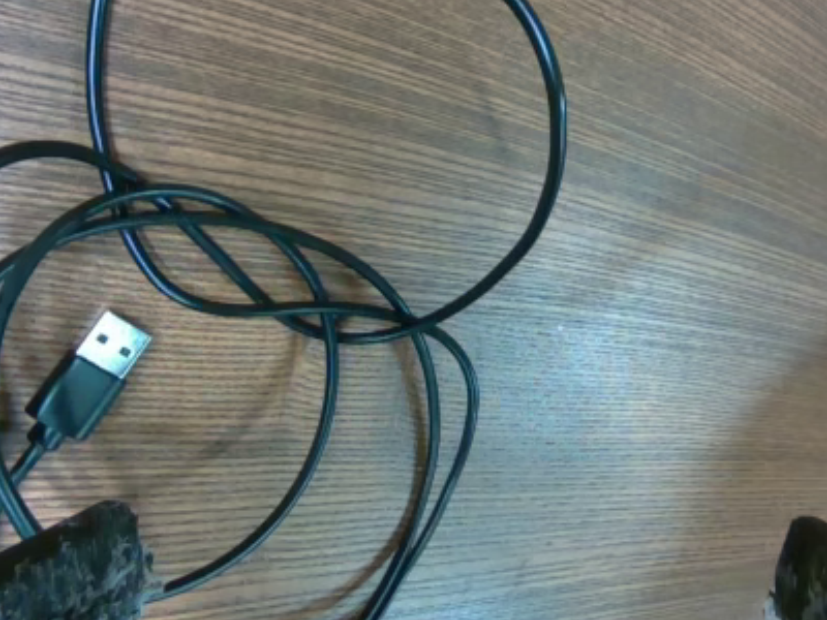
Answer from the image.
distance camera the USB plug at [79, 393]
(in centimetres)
approx. 15.6 centimetres
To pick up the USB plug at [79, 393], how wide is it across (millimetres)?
approx. 15 millimetres
